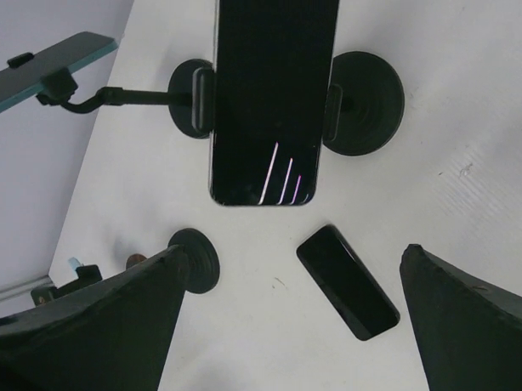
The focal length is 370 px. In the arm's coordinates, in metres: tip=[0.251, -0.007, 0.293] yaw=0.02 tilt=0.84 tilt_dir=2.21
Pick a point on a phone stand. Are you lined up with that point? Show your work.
Phone stand: pixel (367, 104)
Going straight down, the gripper lands at: (444, 171)
Offset right in the image ≈ -0.081 m
Offset up in the image ≈ 0.069 m
Image right, in the arm's axes = (cos(yaw), sin(yaw)) = (cos(0.02), sin(0.02)) = (1.000, 0.020)
Image up, in the arm's axes = (-sin(yaw), cos(yaw)) = (-0.020, 1.000)
Move = offset right · image right + offset up · image up = -0.081 · (1.000, 0.020) + 0.069 · (-0.020, 1.000) = (-0.082, 0.067) m
Target = tip + move = (0.251, -0.007) + (-0.082, 0.067) = (0.169, 0.060) m
Distance to move = √((-0.082)² + 0.067²) = 0.106 m
Lined up (within 0.02 m)? 0.106 ≥ 0.02, so no
